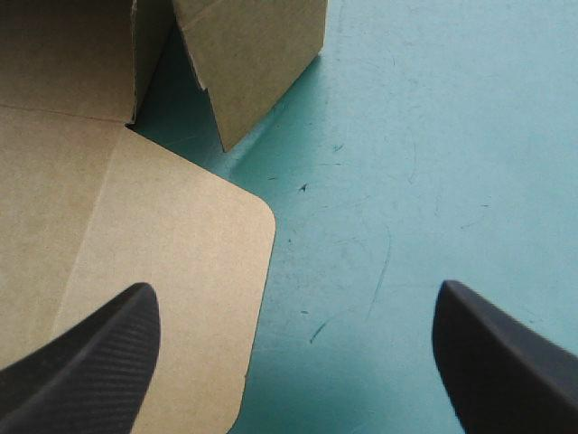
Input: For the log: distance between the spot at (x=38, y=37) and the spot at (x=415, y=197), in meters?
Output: 0.253 m
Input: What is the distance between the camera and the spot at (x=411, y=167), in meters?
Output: 0.259 m
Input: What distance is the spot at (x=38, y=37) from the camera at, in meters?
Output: 0.284 m
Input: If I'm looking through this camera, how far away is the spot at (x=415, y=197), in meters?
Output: 0.253 m
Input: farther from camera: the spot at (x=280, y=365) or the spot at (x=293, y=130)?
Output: the spot at (x=293, y=130)
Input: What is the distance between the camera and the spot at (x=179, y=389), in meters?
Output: 0.214 m
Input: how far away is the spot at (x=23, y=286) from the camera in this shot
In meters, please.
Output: 0.227 m
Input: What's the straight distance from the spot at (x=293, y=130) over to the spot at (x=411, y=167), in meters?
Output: 0.072 m
